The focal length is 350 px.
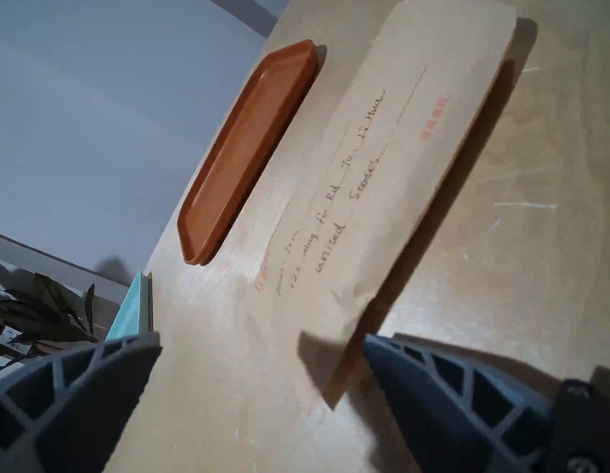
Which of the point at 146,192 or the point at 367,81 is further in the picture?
the point at 146,192

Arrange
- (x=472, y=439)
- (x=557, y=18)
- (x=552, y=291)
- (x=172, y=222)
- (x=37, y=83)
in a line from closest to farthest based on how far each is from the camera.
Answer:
1. (x=472, y=439)
2. (x=552, y=291)
3. (x=557, y=18)
4. (x=172, y=222)
5. (x=37, y=83)

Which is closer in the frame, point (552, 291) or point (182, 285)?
point (552, 291)

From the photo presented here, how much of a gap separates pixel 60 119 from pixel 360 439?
1643 millimetres

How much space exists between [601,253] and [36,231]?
182.7 cm

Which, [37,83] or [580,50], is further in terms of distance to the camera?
[37,83]

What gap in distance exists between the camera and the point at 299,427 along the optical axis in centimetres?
14.8

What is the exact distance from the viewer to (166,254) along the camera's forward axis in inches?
18.55

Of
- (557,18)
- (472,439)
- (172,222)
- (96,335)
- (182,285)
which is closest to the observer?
(472,439)

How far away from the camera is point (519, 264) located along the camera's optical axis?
0.350 ft

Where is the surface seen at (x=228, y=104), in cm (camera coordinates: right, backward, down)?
(-30.4, -136.9, -54.1)

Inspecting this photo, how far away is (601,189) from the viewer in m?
0.09

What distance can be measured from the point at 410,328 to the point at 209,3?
146.3 cm

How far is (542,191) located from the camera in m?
0.11

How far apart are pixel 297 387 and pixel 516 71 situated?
0.17 metres

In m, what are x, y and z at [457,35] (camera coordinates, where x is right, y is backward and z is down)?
(0.064, -0.137, -0.082)

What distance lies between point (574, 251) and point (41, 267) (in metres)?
1.73

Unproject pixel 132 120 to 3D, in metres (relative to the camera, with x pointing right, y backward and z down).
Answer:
(-0.735, -1.385, -0.504)

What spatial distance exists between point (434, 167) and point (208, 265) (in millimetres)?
241

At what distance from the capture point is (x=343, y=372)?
143 millimetres

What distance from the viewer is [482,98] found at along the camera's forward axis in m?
0.13

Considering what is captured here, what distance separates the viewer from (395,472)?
4.20 inches

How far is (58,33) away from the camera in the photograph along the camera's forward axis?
1.03 m
